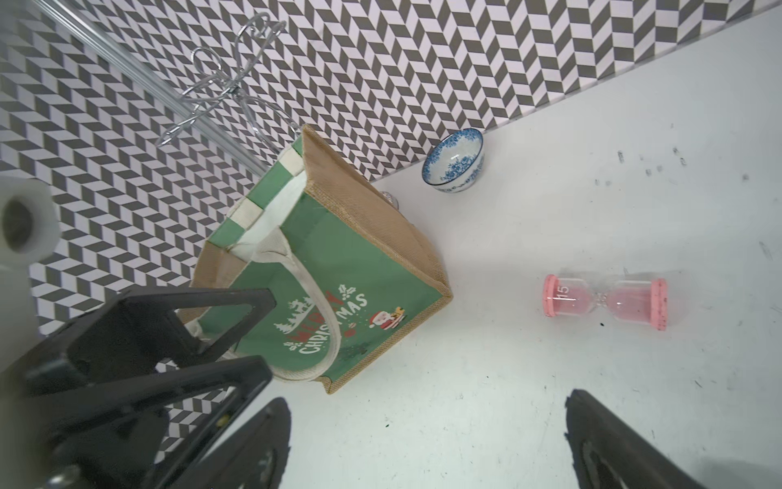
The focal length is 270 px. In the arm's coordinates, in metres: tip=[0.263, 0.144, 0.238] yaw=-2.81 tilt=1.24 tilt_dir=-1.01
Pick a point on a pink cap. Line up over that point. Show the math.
Pink cap: pixel (658, 321)
Spot straight below the gripper: (552, 468)
Offset right in the image: about 0.119 m
Offset up in the image: about 0.088 m
Image right, in the arm's axes = (cos(yaw), sin(yaw)) = (cos(-2.81), sin(-2.81)) = (-0.946, -0.326)
Image up, in the arm's axes = (-sin(yaw), cos(yaw)) = (0.326, -0.946)
Move = offset right * image right + offset up * image up = 0.119 * (-0.946, -0.326) + 0.088 * (0.326, -0.946) = (-0.084, -0.122) m
Target = tip + move = (0.263, 0.144) + (-0.084, -0.122) = (0.179, 0.022) m
Distance to move = sqrt((-0.084)^2 + (-0.122)^2) = 0.148 m
Already lined up (within 0.02 m)? 0.148 >= 0.02, so no
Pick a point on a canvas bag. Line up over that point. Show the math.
Canvas bag: pixel (313, 240)
Spot straight below the gripper: (552, 468)
Offset right in the image: about -0.136 m
Offset up in the image: about 0.166 m
Image right, in the arm's axes = (cos(yaw), sin(yaw)) = (cos(-2.81), sin(-2.81)) = (-0.946, -0.326)
Image up, in the arm's axes = (-sin(yaw), cos(yaw)) = (0.326, -0.946)
Move = offset right * image right + offset up * image up = -0.136 * (-0.946, -0.326) + 0.166 * (0.326, -0.946) = (0.183, -0.113) m
Target = tip + move = (0.263, 0.144) + (0.183, -0.113) = (0.446, 0.031) m
Distance to move = sqrt(0.183^2 + (-0.113)^2) = 0.215 m
Already lined up (within 0.02 m)? 0.215 >= 0.02, so no
